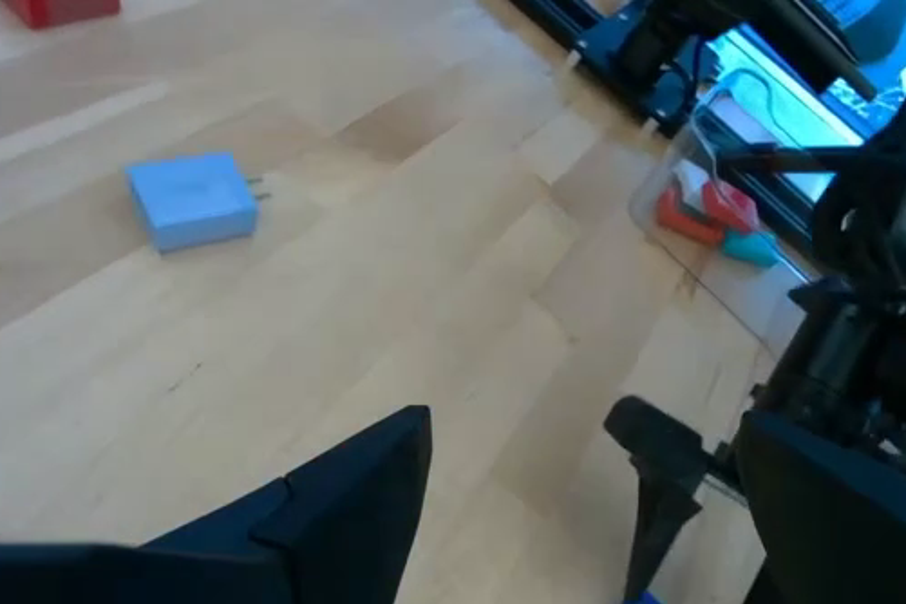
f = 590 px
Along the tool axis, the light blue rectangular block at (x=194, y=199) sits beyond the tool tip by 235 mm.
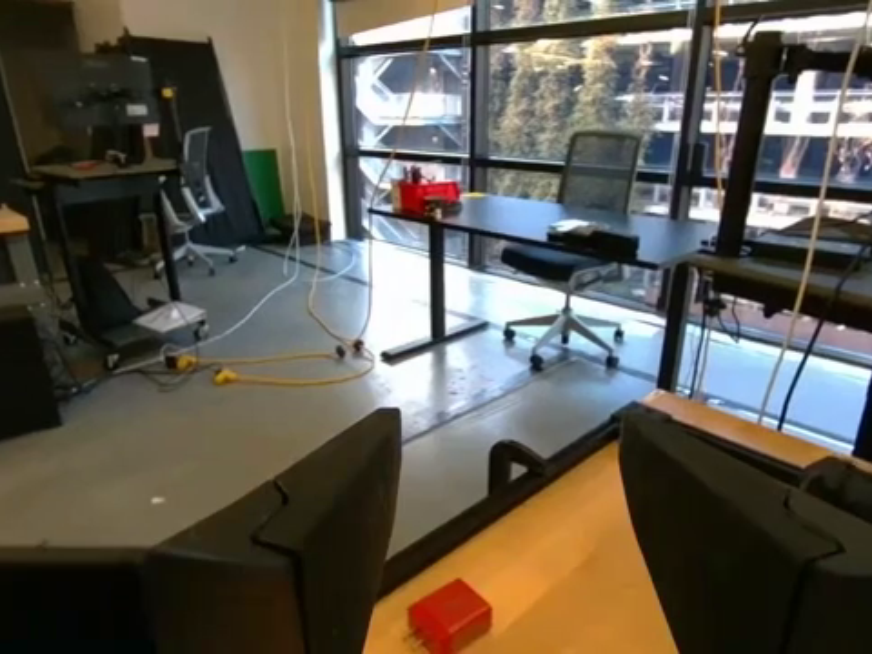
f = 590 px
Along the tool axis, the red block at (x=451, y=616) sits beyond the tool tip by 277 mm.
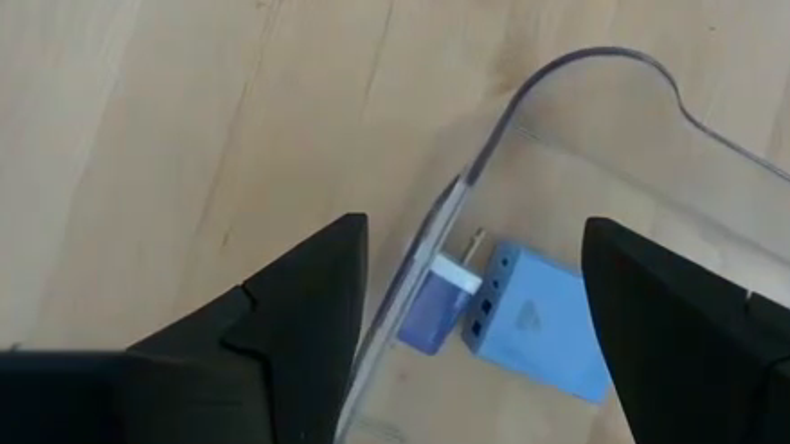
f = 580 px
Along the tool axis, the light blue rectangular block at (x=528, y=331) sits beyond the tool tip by 86 mm.
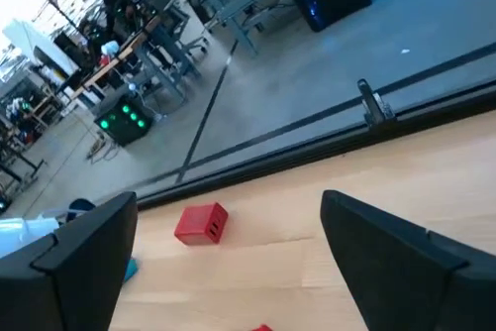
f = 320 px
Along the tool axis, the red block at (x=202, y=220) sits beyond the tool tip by 242 mm.
